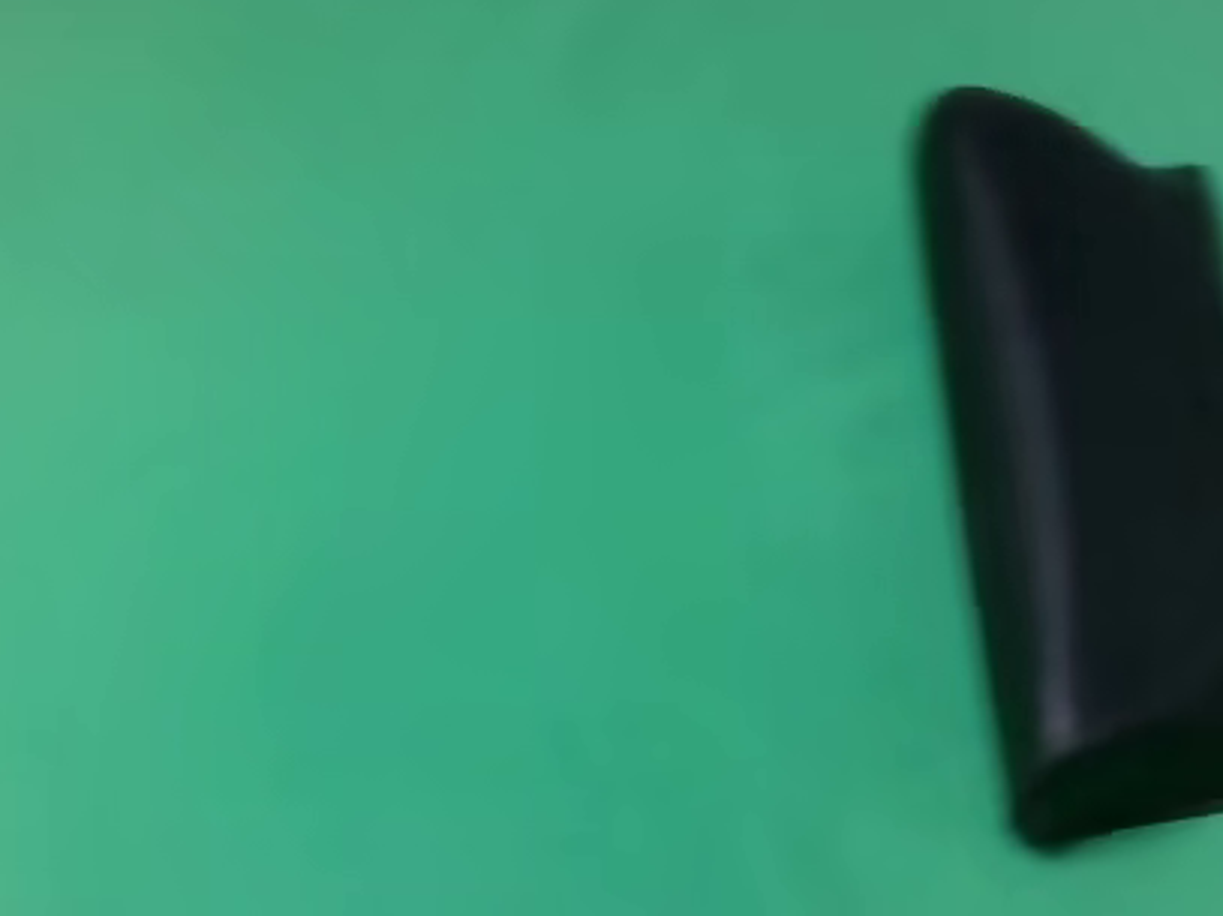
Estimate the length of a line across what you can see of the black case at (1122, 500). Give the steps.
Actual size ≈ 15.2 cm
Endpoints: (1036, 106), (1191, 816)
Apparent size = √((1191 − 1036)² + (816 − 106)²) = 727 px
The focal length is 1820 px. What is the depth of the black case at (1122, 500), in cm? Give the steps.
Depth = focal length × actual size ÷ apparent size = 1820 × 15.2 ÷ 727 = 38.1 cm
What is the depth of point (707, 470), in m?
0.407
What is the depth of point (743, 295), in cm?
43.0
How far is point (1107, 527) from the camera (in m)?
0.346
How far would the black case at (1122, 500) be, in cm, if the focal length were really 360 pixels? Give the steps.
Depth = focal length × actual size ÷ apparent size = 360 × 15.2 ÷ 727 = 7.5 cm
